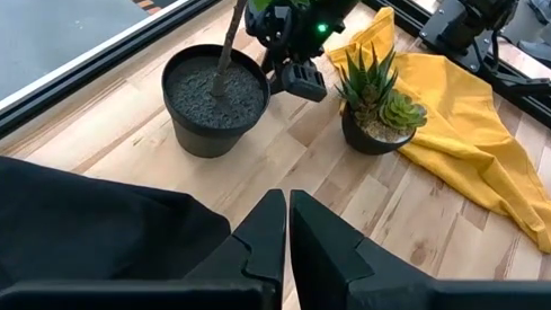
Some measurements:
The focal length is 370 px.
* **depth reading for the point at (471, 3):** 65 centimeters.
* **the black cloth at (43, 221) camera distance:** 36 centimeters.
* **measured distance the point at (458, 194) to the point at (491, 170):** 7 centimeters.
